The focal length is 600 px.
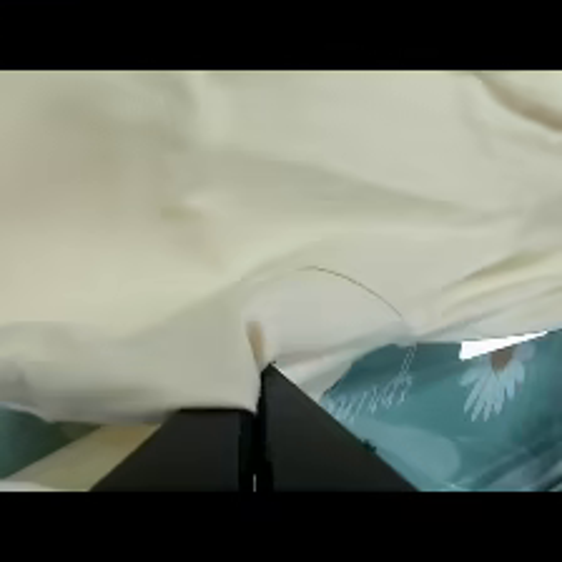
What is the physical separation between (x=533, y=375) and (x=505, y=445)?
68 millimetres

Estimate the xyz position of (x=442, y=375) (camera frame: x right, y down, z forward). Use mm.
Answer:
(129, 60, 430)

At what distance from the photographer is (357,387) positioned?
1.203 ft

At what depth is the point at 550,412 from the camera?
0.59 meters

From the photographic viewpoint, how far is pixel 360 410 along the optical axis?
376 mm

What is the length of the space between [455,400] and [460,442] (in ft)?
0.16

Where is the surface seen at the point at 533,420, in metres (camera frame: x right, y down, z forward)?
(0.256, 0.122, 0.568)

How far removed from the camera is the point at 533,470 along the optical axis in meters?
0.60

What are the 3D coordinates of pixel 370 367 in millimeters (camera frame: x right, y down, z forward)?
(66, 47, 369)

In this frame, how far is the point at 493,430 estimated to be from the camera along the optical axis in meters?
0.52

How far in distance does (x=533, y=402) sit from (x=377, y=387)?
0.25 metres

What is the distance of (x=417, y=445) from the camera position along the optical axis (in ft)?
1.43

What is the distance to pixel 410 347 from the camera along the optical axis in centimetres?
39.0

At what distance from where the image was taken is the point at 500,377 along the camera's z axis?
0.49 metres

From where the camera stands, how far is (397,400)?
40.1 cm
